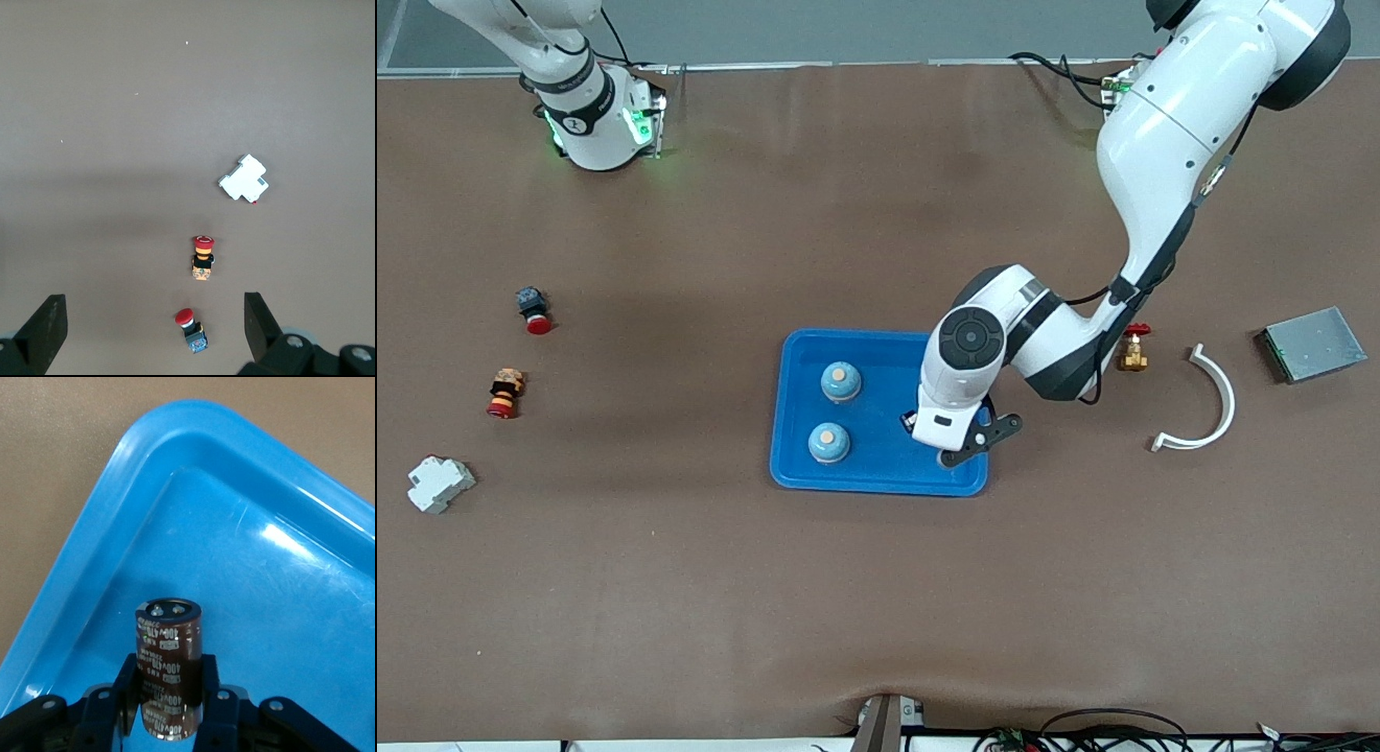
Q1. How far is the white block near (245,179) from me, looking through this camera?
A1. 21.1 inches

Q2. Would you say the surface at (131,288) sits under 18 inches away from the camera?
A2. no

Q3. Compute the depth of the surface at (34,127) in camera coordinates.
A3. 22.0 inches

